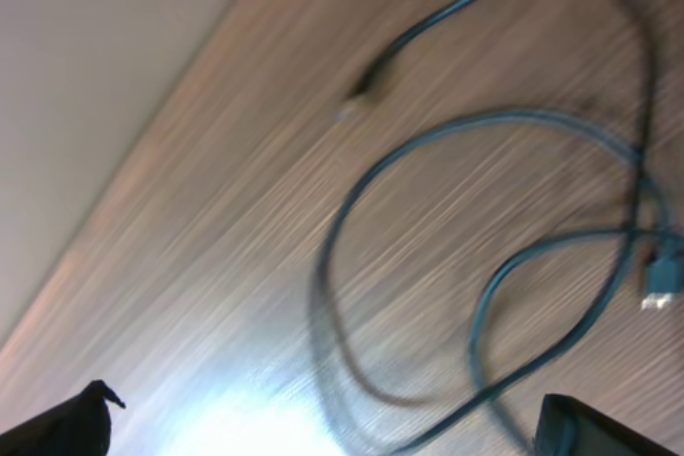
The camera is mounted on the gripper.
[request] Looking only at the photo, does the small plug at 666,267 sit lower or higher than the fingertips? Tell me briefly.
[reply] In the photo, the small plug at 666,267 appears higher than the fingertips.
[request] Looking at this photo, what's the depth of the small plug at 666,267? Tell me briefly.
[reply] 8.8 inches, roughly.
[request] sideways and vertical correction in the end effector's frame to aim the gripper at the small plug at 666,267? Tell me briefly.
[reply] Move 6.6 inches to the right and 1.2 inches down.
